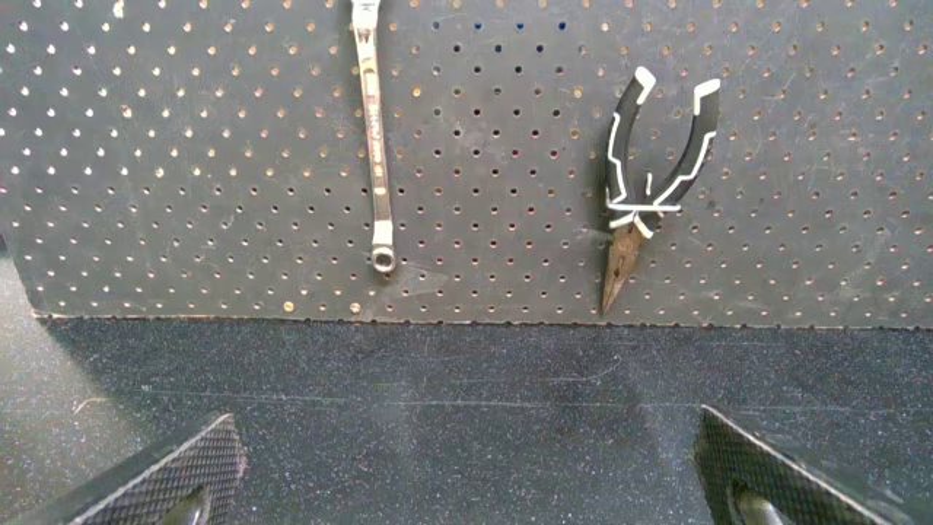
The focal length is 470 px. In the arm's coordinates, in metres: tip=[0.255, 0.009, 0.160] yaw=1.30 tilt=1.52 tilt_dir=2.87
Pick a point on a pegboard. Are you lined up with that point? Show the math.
Pegboard: at (185, 201)
Going straight down, the gripper lands: below the image
Offset right in the image ≈ -0.207 m
Offset up in the image ≈ 0.233 m
Image right, in the arm's axes = (cos(yaw), sin(yaw)) = (cos(1.30), sin(1.30)) = (0.267, 0.964)
Image up, in the arm's axes = (-sin(yaw), cos(yaw)) = (-0.964, 0.267)
Move = offset right · image right + offset up · image up = -0.207 · (0.267, 0.964) + 0.233 · (-0.964, 0.267) = (-0.280, -0.137) m
New position = tip + move = (0.255, 0.009) + (-0.280, -0.137) = (-0.025, -0.128) m
Distance to move = √((-0.280)² + (-0.137)²) = 0.312 m
Lined up (within 0.02 m)? 0.312 ≥ 0.02, so no
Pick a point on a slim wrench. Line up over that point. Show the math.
Slim wrench: at (381, 235)
Going straight down, the gripper lands: below the image
Offset right in the image ≈ -0.067 m
Offset up in the image ≈ 0.229 m
Image right, in the arm's axes = (cos(yaw), sin(yaw)) = (cos(1.30), sin(1.30)) = (0.267, 0.964)
Image up, in the arm's axes = (-sin(yaw), cos(yaw)) = (-0.964, 0.267)
Move = offset right · image right + offset up · image up = -0.067 · (0.267, 0.964) + 0.229 · (-0.964, 0.267) = (-0.239, -0.003) m
New position = tip + move = (0.255, 0.009) + (-0.239, -0.003) = (0.016, 0.006) m
Distance to move = √((-0.239)² + (-0.003)²) = 0.239 m
Already lined up (within 0.02 m)? 0.239 ≥ 0.02, so no
